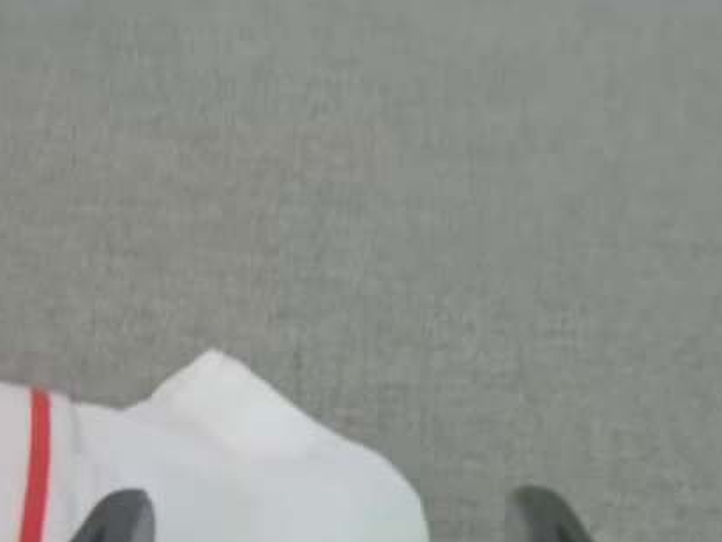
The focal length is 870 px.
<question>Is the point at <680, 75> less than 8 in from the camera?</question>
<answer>no</answer>
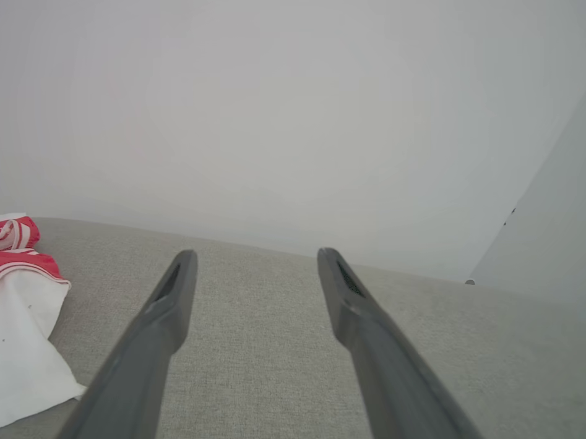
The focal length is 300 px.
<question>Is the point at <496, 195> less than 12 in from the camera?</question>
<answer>no</answer>
